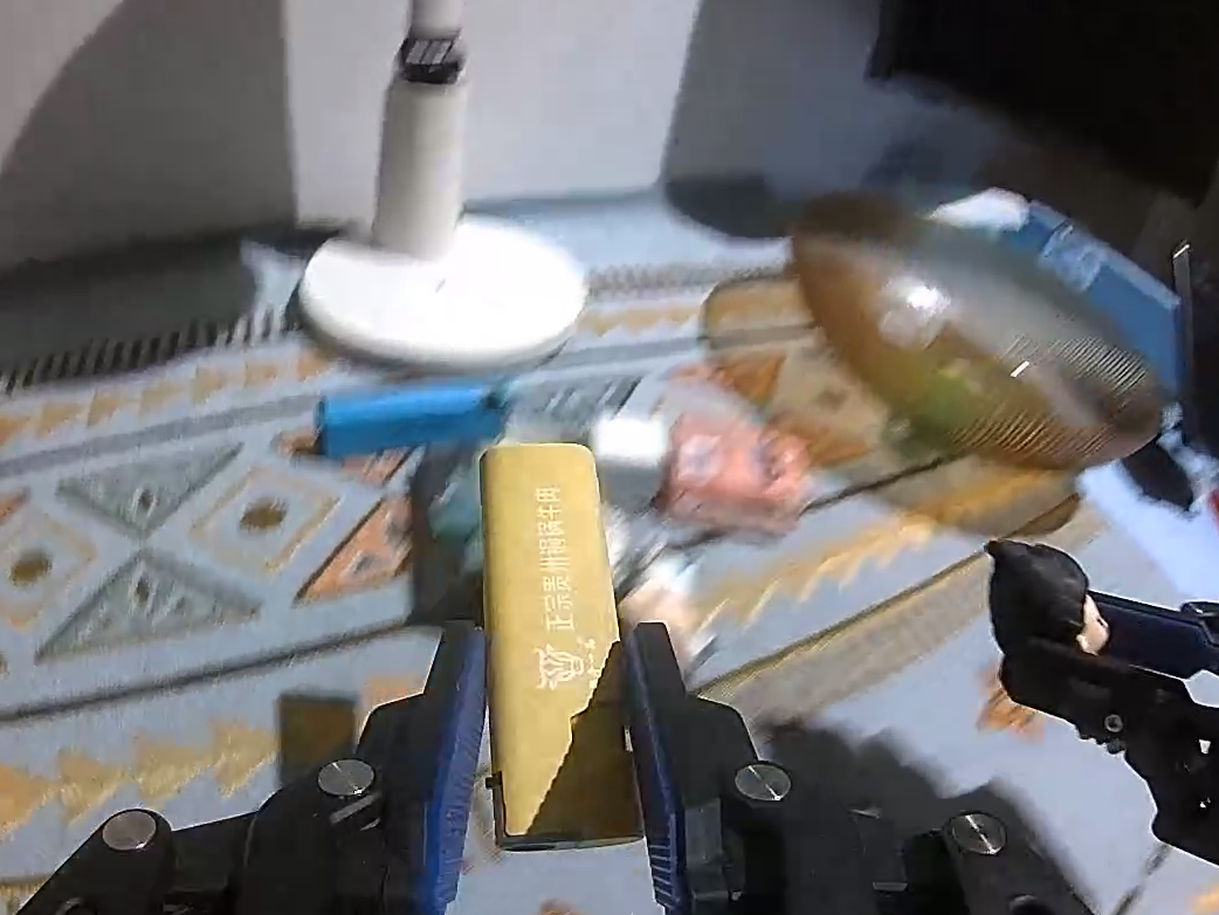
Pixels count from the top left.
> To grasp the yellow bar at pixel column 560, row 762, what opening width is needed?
2.1 centimetres.
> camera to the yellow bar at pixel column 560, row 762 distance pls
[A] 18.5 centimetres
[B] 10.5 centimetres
B
